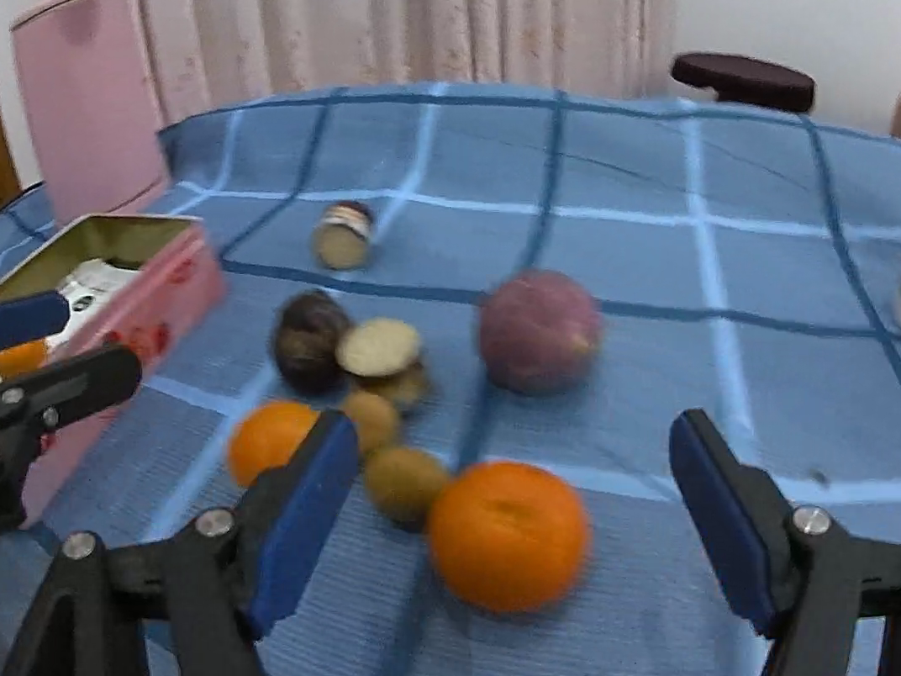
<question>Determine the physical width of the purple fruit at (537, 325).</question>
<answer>48 mm</answer>
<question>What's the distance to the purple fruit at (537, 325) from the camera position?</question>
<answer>190 mm</answer>
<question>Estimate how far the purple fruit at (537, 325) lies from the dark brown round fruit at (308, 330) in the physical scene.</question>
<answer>97 mm</answer>
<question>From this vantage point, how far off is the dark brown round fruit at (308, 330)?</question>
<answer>207 mm</answer>
